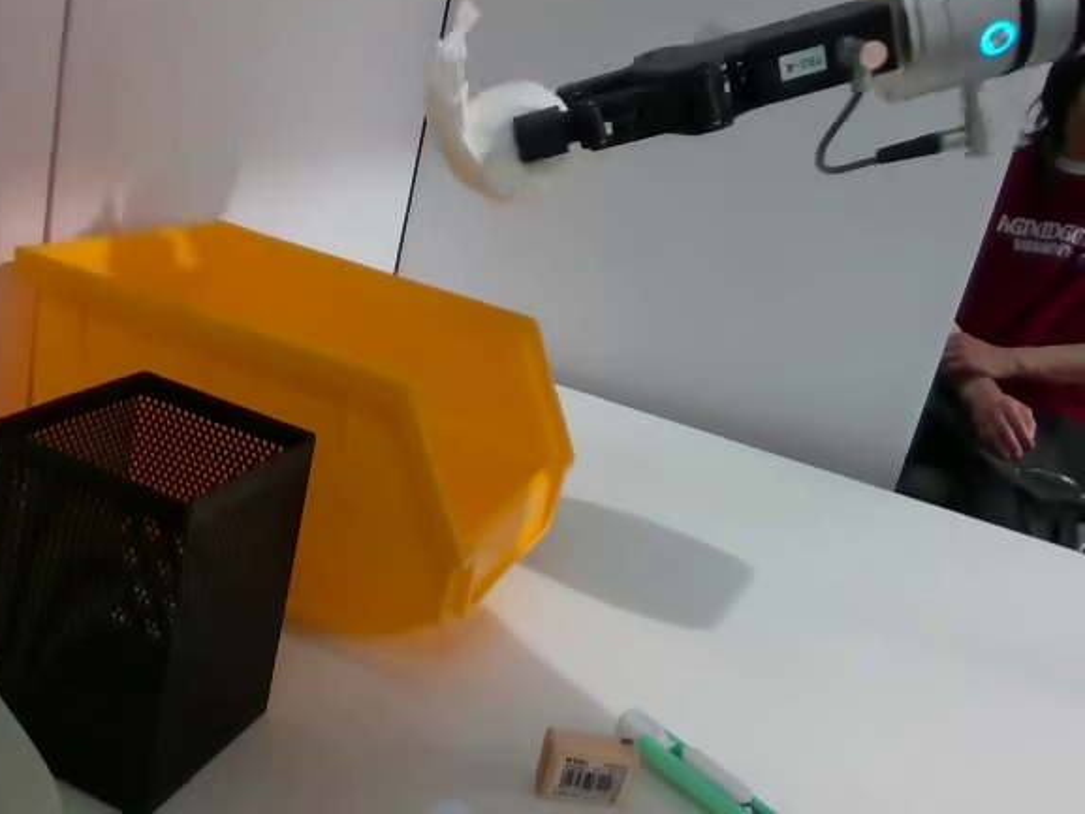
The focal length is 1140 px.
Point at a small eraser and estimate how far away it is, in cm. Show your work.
Position in the image: (589, 767)
Edges: (540, 762), (637, 774)
Apparent size = sqrt((637 - 540)**2 + (774 - 762)**2) = 98 px
Physical size ~ 3.4 cm
Distance = focal length * physical size / apparent size = 1140 * 3.4 / 98 = 39.6 cm
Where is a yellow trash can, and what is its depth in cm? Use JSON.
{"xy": [243, 292], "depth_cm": 58.8}
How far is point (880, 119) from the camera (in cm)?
77.6
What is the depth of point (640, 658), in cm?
51.0
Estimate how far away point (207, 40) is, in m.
0.582
